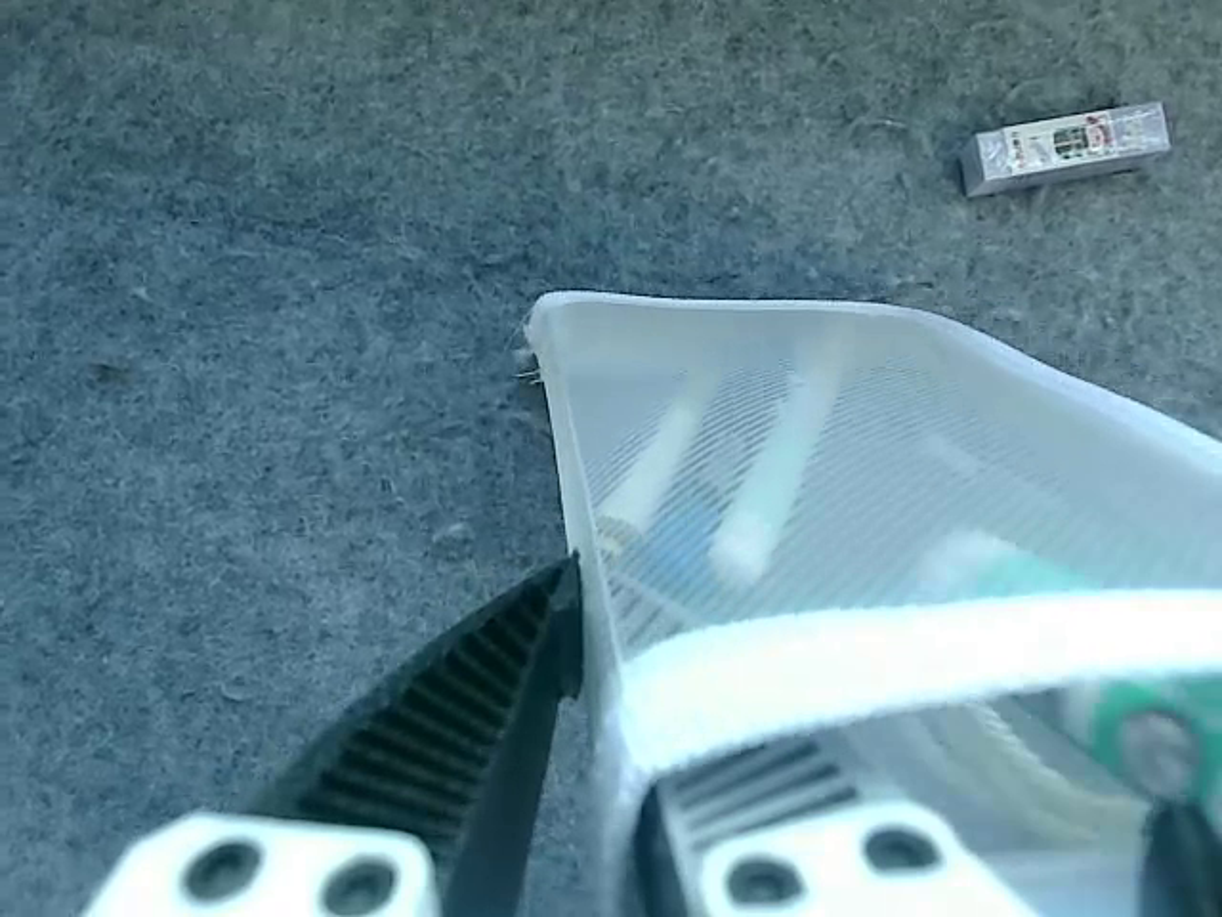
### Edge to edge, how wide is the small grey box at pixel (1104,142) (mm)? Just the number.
19

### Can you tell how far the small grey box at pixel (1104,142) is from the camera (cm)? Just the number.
27

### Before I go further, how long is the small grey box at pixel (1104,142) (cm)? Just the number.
6

